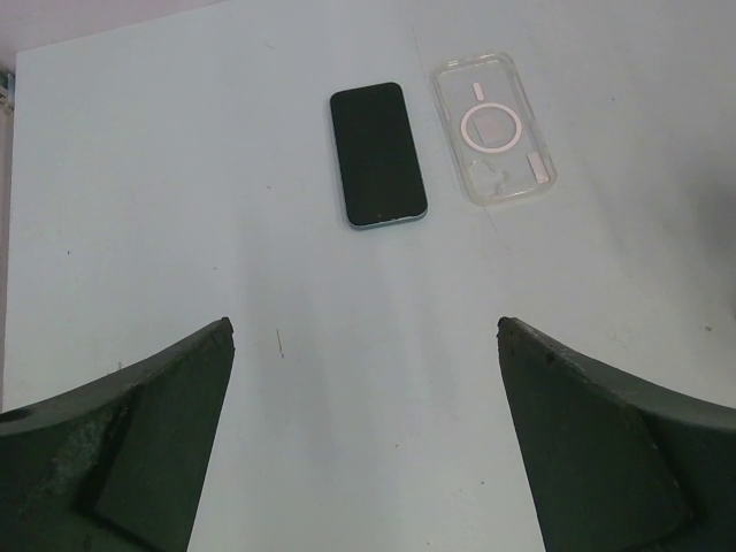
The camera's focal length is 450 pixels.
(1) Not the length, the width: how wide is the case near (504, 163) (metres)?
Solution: 0.080 m
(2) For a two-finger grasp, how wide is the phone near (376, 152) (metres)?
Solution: 0.069 m
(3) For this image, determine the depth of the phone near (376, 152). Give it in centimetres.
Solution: 40.6 cm
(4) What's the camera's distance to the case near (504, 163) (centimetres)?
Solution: 39.9 cm
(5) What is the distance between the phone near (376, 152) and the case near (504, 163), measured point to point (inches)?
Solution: 4.5 in
